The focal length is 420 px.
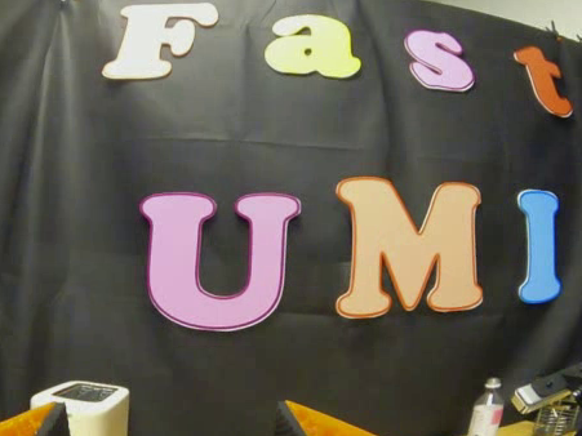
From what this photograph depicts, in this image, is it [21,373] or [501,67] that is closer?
[21,373]

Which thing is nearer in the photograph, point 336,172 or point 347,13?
point 336,172

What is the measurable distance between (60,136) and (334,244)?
0.690 meters

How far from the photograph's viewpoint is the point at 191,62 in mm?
943

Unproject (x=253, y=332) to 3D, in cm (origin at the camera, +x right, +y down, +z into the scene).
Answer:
(-6.6, 25.7, 79.1)

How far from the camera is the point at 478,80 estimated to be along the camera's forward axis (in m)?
1.037

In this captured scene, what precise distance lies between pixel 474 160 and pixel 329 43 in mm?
502

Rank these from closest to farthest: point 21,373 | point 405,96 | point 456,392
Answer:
1. point 21,373
2. point 456,392
3. point 405,96

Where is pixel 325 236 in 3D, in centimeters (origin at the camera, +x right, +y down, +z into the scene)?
(7.4, 4.3, 85.5)

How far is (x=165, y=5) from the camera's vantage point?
3.306 feet

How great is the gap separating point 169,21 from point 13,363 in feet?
3.461

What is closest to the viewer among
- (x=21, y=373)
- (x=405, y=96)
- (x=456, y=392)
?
(x=21, y=373)

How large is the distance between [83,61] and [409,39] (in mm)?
917

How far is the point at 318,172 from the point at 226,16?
57.5 cm

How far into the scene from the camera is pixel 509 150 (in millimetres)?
981

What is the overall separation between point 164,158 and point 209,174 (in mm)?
110

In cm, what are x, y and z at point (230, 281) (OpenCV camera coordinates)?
(-11.8, 14.6, 81.2)

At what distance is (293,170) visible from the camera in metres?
0.885

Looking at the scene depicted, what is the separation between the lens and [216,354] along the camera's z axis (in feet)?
2.533

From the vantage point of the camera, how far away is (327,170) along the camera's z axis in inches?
35.23

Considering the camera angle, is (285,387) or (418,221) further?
(418,221)

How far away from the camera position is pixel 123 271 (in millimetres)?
784

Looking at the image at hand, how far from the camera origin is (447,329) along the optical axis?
2.769ft
